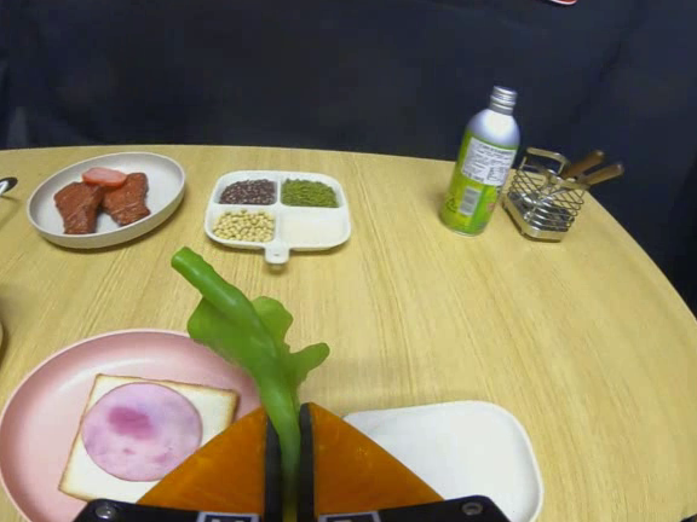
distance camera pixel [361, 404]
About 27.6 cm
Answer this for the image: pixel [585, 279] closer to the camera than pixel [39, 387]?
No
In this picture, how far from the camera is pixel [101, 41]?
About 51.8 cm
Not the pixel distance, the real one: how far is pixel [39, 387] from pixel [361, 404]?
About 23.2 cm
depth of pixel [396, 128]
About 68.3 cm
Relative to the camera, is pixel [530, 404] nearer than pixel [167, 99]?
Yes
